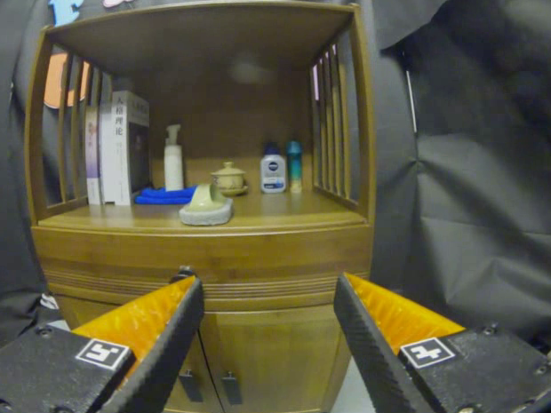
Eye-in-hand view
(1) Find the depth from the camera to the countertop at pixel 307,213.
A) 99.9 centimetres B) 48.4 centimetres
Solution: B
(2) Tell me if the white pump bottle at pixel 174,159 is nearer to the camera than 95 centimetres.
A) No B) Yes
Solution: B
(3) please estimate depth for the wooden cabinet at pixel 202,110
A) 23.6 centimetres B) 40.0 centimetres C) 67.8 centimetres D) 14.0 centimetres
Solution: C
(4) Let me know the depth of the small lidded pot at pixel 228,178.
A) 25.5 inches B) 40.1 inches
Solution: A
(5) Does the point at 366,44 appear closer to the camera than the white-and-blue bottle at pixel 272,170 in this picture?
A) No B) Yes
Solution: B
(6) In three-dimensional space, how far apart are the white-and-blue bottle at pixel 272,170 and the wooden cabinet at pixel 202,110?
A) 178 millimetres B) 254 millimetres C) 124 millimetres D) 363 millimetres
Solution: B
